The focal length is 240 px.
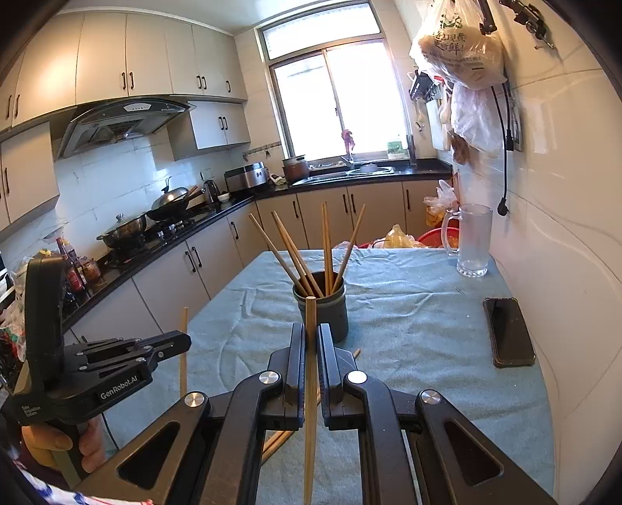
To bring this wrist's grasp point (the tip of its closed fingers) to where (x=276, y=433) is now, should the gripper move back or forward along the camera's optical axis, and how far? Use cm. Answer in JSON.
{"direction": "forward", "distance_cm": 11.8}

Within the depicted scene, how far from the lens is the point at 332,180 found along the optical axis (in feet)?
5.125

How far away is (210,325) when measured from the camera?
1.610 feet

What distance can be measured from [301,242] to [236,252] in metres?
0.513

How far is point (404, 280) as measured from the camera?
500 mm

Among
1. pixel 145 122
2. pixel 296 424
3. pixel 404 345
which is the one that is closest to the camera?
pixel 296 424

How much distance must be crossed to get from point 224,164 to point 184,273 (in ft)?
4.849

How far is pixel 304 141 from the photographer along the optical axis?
2.050 m

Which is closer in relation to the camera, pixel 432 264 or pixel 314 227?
pixel 432 264

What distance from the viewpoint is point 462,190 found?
1041 mm

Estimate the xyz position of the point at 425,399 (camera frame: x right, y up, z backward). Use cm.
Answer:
(4.0, -4.4, -6.4)

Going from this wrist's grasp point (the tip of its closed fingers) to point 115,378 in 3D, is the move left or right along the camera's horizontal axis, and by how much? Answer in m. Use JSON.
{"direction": "left", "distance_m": 0.120}

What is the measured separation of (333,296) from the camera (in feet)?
1.116

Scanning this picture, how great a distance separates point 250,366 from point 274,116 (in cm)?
221.0

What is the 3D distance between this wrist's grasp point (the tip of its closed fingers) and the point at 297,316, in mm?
347

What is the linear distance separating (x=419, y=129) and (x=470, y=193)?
3.100ft

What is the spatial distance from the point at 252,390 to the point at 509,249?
79.8 centimetres

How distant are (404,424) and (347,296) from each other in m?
0.438

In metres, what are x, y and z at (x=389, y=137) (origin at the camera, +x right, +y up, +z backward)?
(0.717, 1.137, -1.755)

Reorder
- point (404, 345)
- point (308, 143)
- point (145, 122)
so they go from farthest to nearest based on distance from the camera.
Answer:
point (308, 143), point (145, 122), point (404, 345)

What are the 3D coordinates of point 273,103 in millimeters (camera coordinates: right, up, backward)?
(-317, 1542, -1833)

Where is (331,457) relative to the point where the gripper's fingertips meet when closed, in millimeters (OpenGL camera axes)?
(27, -184, -84)

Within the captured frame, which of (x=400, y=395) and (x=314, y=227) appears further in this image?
(x=314, y=227)

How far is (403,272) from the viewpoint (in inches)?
20.78

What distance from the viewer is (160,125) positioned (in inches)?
48.86

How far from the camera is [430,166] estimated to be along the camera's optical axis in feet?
4.736

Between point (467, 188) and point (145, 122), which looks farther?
point (145, 122)
